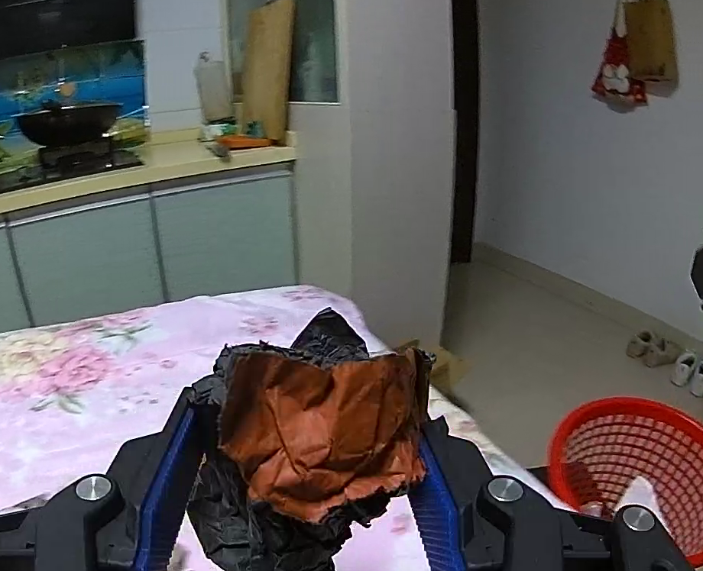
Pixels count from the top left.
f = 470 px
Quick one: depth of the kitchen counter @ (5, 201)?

33.3 inches.

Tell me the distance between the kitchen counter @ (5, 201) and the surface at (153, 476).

43.0 inches.

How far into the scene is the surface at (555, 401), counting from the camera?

57.0 inches.

